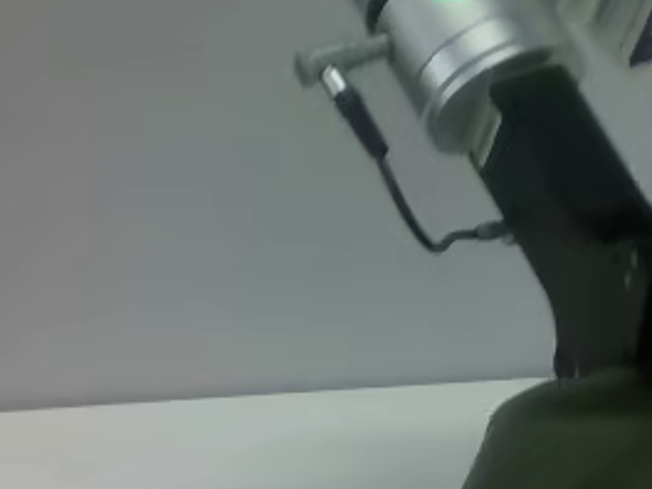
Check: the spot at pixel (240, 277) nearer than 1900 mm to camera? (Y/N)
Y
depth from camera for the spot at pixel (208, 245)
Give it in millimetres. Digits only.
791
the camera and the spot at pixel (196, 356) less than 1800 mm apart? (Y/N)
Y
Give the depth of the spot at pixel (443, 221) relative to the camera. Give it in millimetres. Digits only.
802
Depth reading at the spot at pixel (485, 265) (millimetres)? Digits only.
810
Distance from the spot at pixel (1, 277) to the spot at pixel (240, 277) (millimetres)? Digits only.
117
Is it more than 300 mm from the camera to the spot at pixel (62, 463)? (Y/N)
Y
